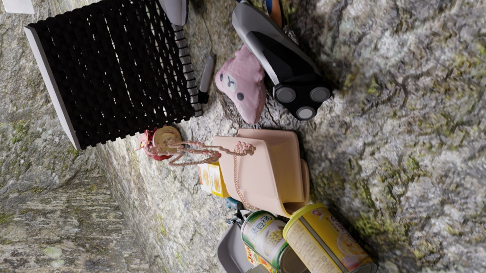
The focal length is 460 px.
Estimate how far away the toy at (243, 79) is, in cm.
60.9
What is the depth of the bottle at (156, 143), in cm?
111.4
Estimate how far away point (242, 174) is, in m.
0.58
